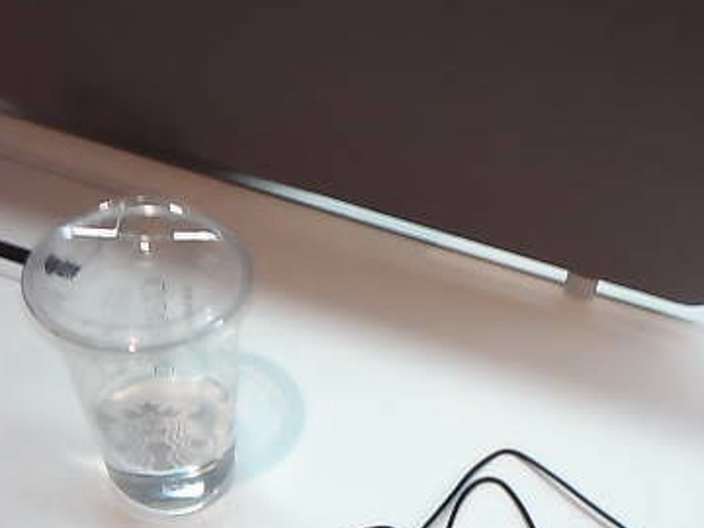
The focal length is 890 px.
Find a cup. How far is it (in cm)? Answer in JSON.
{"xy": [137, 282], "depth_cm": 39.3}
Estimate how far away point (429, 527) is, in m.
0.502
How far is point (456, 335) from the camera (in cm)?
60.7
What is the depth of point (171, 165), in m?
0.685
